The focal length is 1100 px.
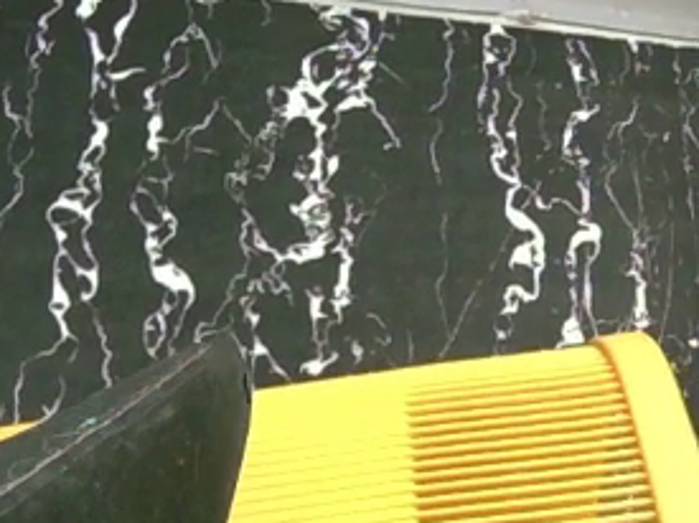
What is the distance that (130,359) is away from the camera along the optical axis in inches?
26.28

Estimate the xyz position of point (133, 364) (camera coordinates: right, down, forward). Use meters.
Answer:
(-0.117, 0.058, 0.665)

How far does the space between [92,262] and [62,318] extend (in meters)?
0.039

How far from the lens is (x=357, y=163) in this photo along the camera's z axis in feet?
2.435

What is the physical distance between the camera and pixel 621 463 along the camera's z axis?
0.384m

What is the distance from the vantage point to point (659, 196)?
2.430 ft

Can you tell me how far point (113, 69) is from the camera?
2.530 ft

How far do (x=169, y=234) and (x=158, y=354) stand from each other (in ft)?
0.263

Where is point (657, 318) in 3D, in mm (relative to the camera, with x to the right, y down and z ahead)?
(199, 38, 692)

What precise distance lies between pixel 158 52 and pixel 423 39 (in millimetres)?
181

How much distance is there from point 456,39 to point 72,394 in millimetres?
359

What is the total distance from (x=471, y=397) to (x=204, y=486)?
28.6cm

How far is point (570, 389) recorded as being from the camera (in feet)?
1.341

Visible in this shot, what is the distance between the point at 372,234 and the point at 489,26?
0.670 ft

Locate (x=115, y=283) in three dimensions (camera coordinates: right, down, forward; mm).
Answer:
(-132, 12, 691)

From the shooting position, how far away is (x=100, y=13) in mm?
794

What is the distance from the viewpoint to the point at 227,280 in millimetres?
695

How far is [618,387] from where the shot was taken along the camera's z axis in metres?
0.402
